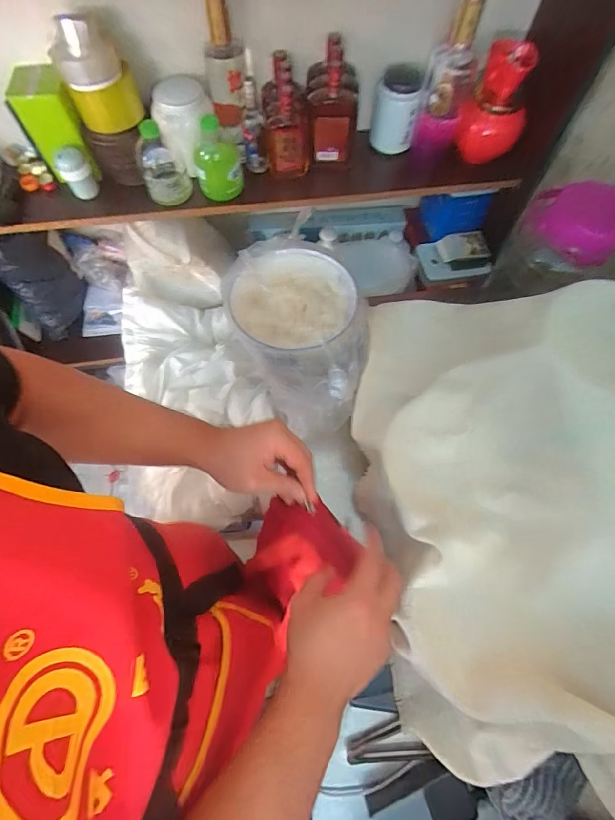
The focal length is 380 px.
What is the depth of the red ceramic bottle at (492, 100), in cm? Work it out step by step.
Endpoints: (510, 36), (481, 164)
Physical size: about 24.0 cm
Size in the image = sqrt((510 - 481)^2 + (164 - 36)^2) = 131 px
Depth = focal length * physical size / size in the image = 380 * 24.0 / 131 = 69.6 cm
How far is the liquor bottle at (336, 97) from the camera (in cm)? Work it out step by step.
Endpoints: (332, 32), (332, 163)
Physical size: about 23.8 cm
Size in the image = 163 - 32 = 131 px
Depth = focal length * physical size / size in the image = 380 * 23.8 / 131 = 69.0 cm
